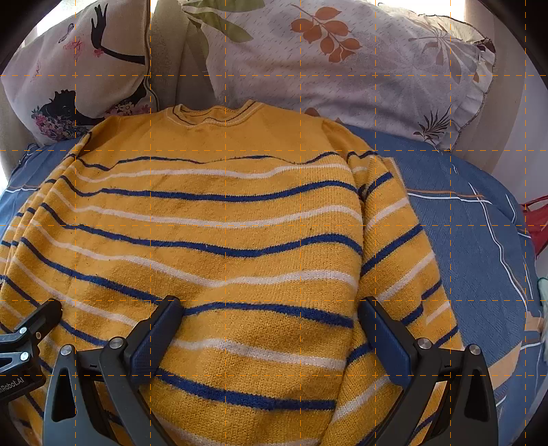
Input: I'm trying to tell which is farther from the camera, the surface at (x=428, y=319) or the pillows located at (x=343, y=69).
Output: pillows located at (x=343, y=69)
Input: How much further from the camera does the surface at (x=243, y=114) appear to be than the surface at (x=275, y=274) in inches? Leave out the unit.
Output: 4.9
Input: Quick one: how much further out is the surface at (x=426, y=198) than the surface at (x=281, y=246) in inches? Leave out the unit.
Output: 2.5
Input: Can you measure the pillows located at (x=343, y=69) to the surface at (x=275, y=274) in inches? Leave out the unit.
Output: 10.2
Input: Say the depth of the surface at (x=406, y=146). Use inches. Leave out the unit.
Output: 9.3
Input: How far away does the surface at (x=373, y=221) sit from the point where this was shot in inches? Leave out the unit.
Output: 4.6
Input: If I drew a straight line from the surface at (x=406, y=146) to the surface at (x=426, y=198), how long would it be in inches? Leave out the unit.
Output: 4.4
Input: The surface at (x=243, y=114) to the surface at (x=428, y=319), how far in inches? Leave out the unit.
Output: 10.8
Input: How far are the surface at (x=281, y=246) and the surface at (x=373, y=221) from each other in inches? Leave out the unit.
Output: 2.3
